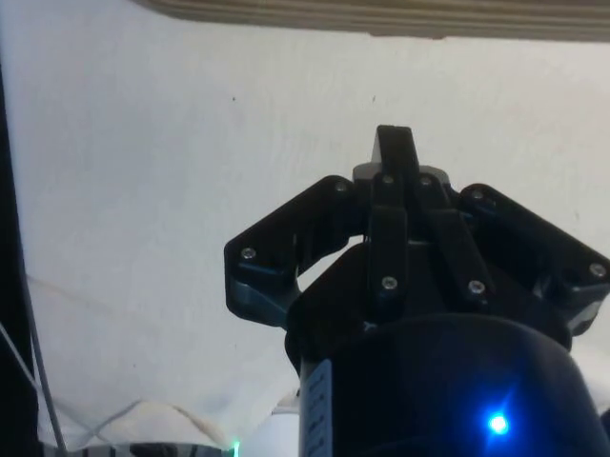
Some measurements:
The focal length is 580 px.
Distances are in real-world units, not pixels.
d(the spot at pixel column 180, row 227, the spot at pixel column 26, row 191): 142mm
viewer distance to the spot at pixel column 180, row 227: 573mm
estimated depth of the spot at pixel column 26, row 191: 538mm
